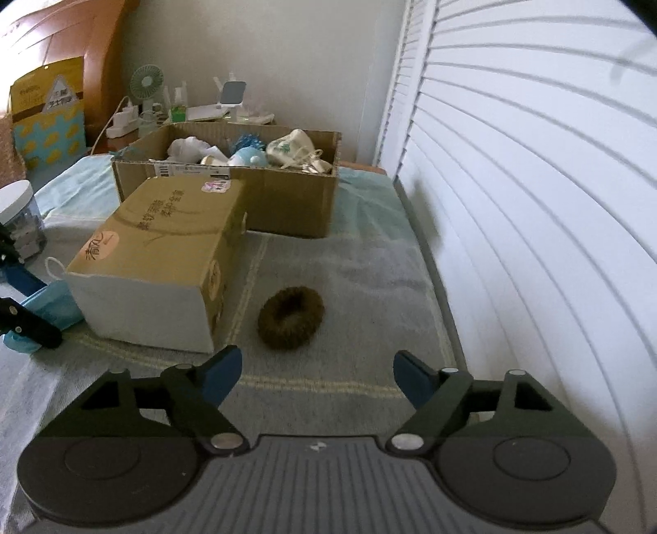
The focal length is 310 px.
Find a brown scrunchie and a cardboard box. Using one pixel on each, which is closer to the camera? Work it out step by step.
Brown scrunchie: pixel (288, 319), depth ≈ 20.0 cm
Cardboard box: pixel (149, 279), depth ≈ 14.2 cm
Depths: 14.2 < 20.0
Closer: cardboard box
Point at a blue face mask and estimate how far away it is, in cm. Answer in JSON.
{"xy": [60, 316], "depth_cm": 15.7}
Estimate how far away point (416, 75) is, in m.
0.382
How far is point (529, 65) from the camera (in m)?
0.132
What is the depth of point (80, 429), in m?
0.046
